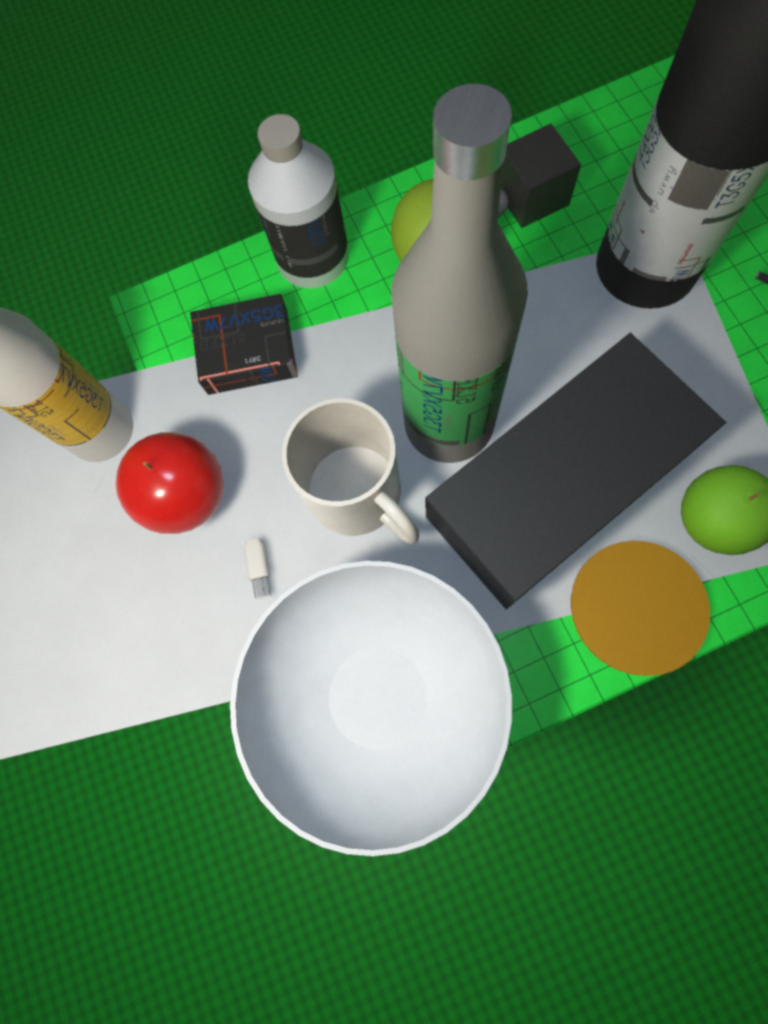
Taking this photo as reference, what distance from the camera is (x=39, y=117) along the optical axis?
153.1 centimetres

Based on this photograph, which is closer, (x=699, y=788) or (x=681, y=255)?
(x=681, y=255)

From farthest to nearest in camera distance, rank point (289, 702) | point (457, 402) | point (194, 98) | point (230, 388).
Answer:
point (194, 98) → point (230, 388) → point (289, 702) → point (457, 402)

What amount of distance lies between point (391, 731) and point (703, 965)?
2.975 feet

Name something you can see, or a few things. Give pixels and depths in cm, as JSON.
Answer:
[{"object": "mug", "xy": [347, 468], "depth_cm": 52.9}, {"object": "bowl", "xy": [371, 708], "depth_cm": 47.9}]

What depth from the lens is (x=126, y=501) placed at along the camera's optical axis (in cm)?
47.3

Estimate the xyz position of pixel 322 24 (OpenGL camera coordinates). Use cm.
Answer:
(-14.8, 117.4, -154.3)

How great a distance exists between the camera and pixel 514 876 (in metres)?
1.05

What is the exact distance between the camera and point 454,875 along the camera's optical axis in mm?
1058

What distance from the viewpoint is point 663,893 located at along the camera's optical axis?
3.382 ft

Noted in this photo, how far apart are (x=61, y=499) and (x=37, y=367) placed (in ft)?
0.51

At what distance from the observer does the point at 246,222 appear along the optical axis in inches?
55.66

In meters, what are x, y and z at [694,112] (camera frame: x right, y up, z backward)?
(0.184, 0.237, -0.380)

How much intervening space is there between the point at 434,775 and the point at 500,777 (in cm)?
71.5

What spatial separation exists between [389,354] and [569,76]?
130.4 centimetres

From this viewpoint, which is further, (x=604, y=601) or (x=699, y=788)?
(x=699, y=788)

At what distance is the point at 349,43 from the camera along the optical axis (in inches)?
59.94

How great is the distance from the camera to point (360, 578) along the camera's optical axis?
459 mm
